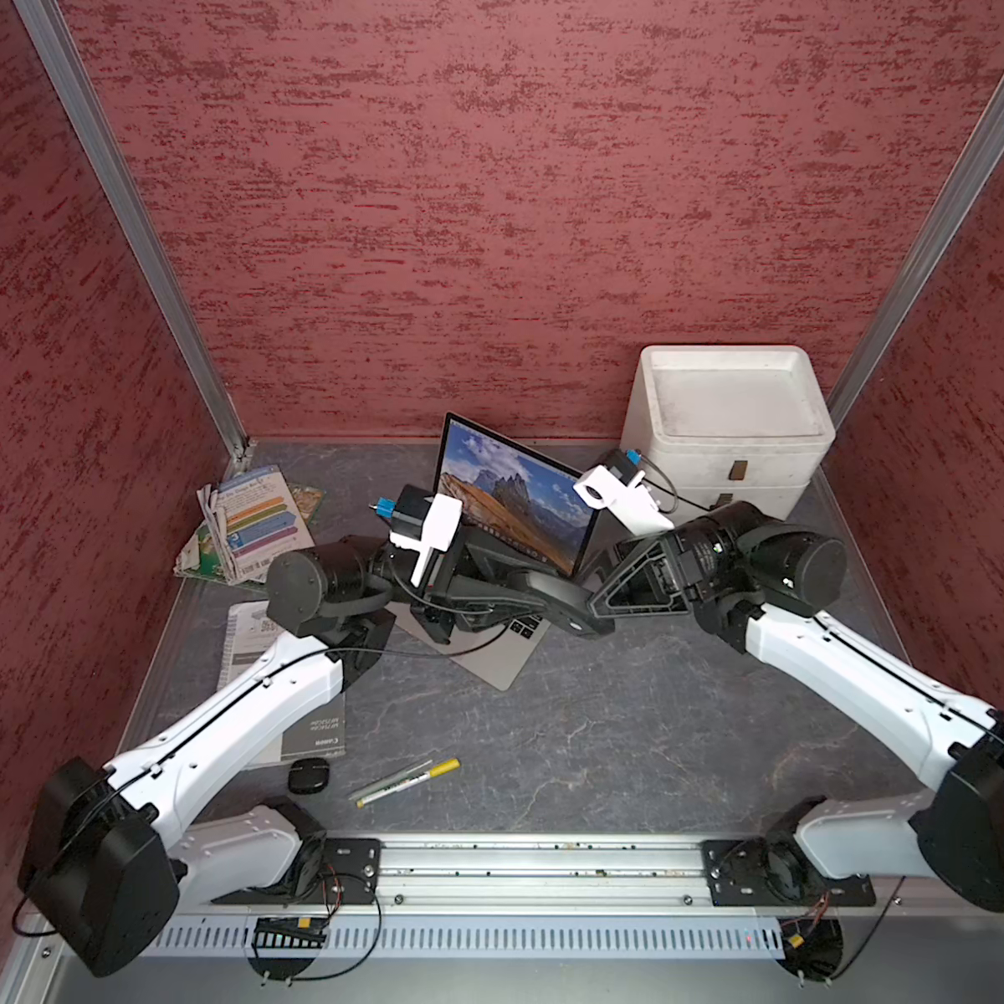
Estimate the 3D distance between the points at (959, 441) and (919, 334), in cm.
20.2
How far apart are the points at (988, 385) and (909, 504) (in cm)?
22.7
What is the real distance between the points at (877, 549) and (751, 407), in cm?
38.8
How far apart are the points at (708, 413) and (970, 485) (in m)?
0.376
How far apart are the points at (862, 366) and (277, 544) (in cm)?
108.5
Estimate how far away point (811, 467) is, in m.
0.929
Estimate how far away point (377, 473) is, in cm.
118.3
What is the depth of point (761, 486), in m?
0.955
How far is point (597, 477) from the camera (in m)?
0.524
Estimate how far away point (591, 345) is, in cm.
108.9
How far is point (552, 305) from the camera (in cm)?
102.4
